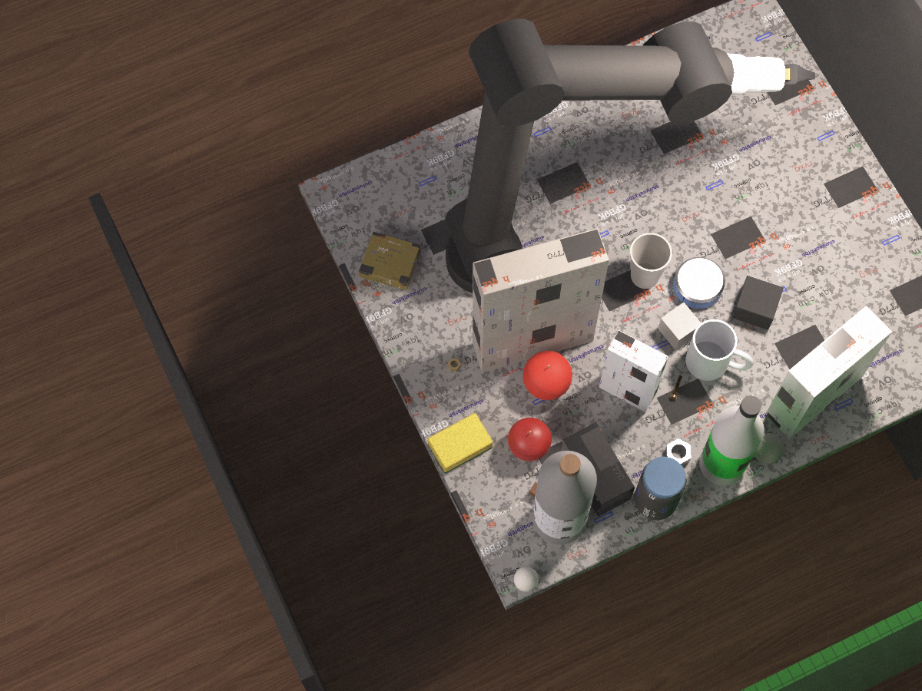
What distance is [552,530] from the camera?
8.580ft

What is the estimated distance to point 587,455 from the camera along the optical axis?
8.752 ft

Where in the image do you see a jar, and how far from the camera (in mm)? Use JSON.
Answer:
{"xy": [660, 488], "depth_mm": 2583}

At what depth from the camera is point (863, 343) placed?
101.70 inches

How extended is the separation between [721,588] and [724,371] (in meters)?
0.71

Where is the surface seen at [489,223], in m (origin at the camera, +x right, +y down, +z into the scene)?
(0.045, -0.194, 2.649)

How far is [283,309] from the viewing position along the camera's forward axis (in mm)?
3547

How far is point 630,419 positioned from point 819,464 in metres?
0.81

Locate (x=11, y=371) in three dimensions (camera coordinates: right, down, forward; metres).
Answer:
(-0.948, 0.056, 3.499)

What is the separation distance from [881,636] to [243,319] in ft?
5.84

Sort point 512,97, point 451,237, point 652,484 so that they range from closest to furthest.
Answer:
point 512,97, point 652,484, point 451,237

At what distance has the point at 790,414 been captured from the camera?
2.68 m

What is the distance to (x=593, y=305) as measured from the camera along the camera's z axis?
2.65 metres

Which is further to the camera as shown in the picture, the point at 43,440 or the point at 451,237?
the point at 43,440

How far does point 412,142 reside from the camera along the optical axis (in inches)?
116.22

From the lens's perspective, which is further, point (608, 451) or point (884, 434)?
point (884, 434)

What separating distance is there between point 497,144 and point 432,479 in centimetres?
115.1

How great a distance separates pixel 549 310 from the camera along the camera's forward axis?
2618 mm
